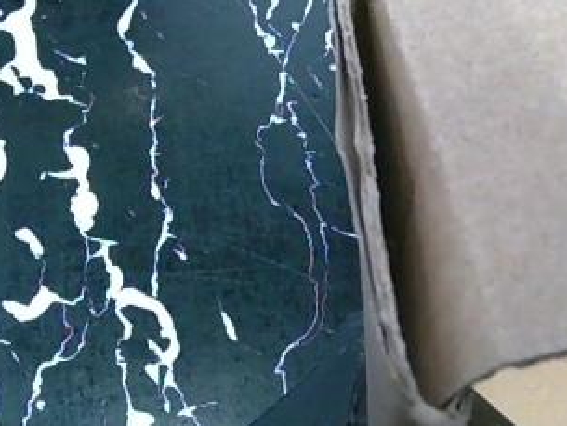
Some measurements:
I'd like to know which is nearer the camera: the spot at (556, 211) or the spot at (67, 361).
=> The spot at (556, 211)
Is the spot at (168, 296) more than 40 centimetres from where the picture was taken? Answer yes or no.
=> No
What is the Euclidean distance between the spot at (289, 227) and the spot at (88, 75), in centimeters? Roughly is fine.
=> 9 centimetres
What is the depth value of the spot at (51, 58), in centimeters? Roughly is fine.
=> 26 centimetres
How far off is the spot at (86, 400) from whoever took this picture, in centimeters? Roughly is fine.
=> 23 centimetres
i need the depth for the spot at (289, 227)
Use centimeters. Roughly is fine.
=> 24 centimetres
